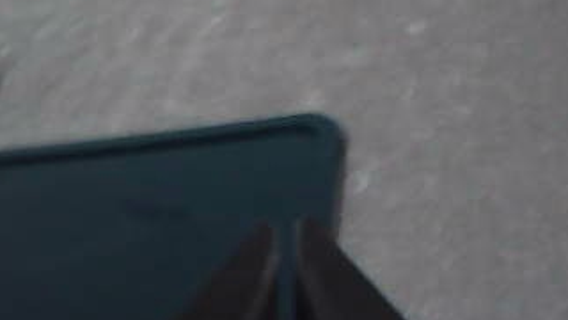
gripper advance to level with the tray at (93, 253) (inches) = 9.8
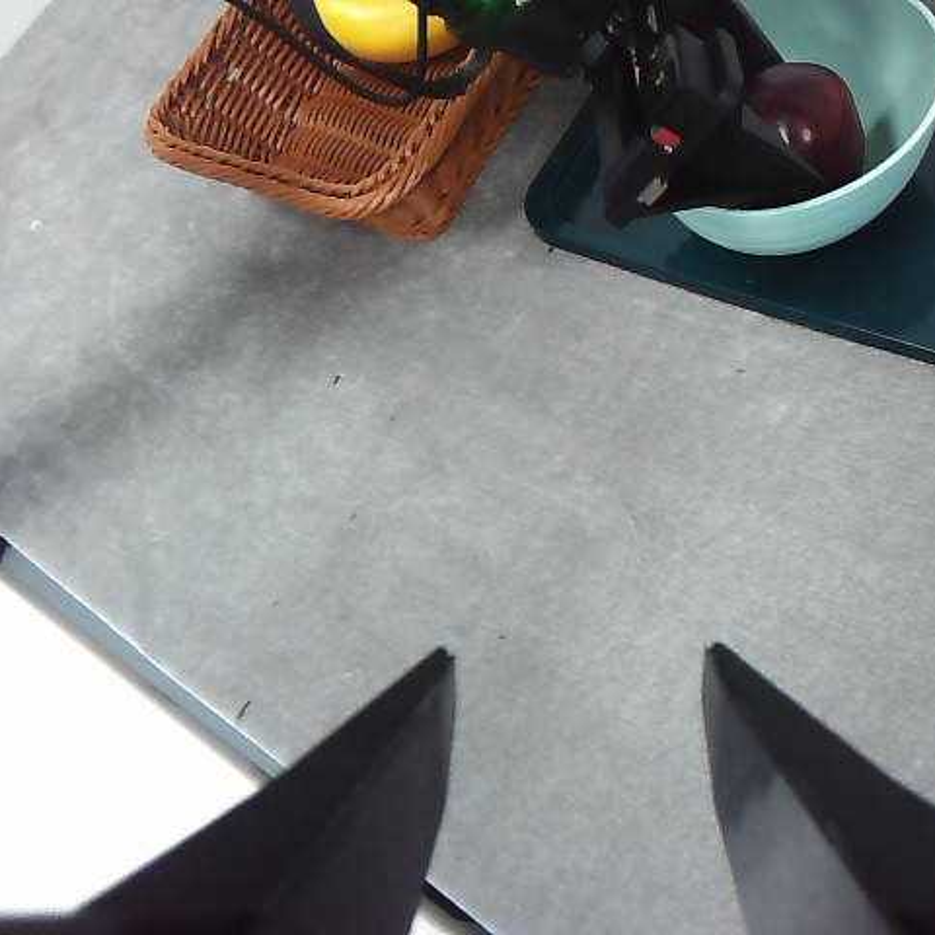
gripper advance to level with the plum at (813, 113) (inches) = 9.5
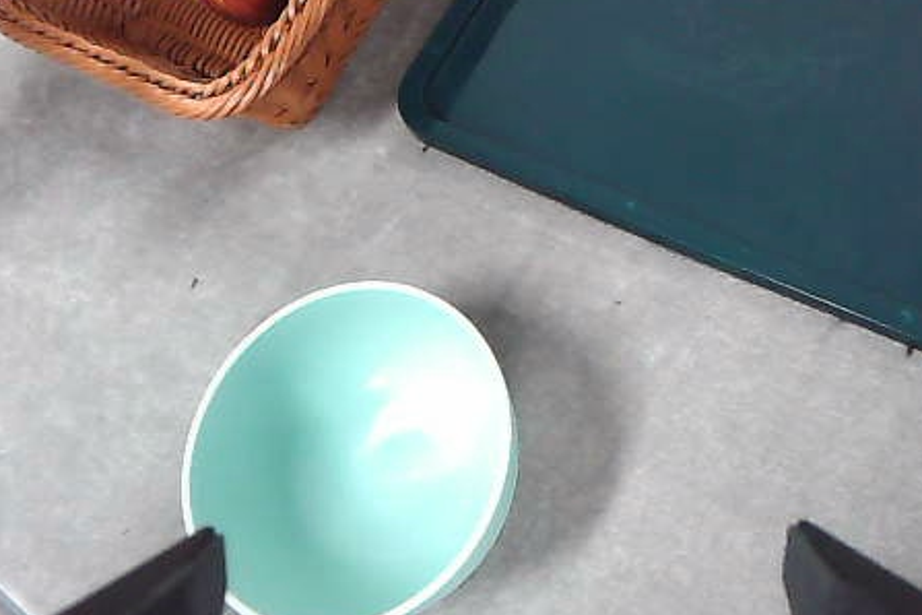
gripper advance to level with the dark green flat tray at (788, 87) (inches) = 10.5
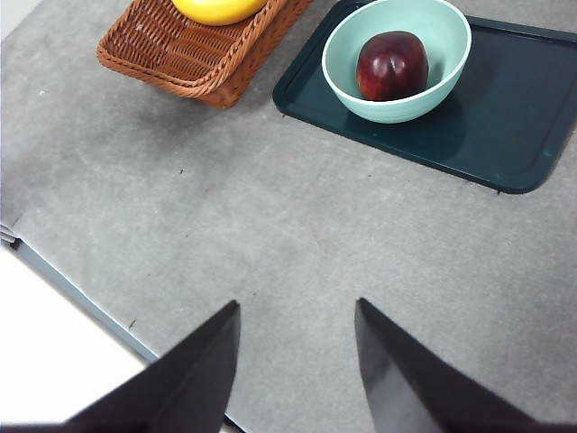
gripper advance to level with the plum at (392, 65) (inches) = 9.8
